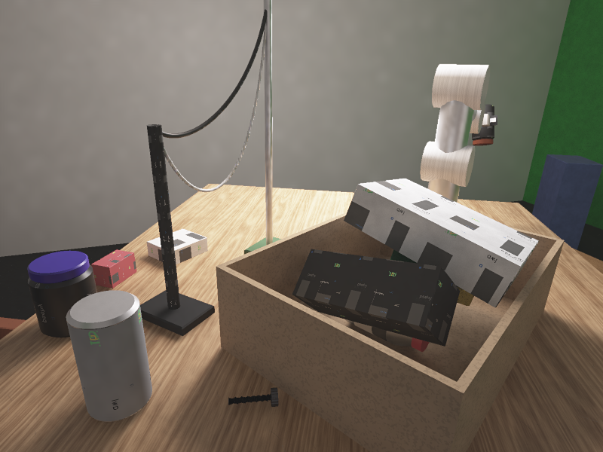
need distance the can located at <111, 354> to the box located at <182, 245>
No need to be exact. 38 cm.
between the point at <72, 341> and the box located at <182, 245> which is further from camera The box located at <182, 245>.
Give me the direct distance from the point at <408, 354> to the point at <405, 196>. No need to be exact. 21 cm.
From the camera, how far is the can located at <111, 354>? No need to be exact. 38 cm.
In this picture, how far from the camera is the point at <408, 354>? No need to be exact. 52 cm.
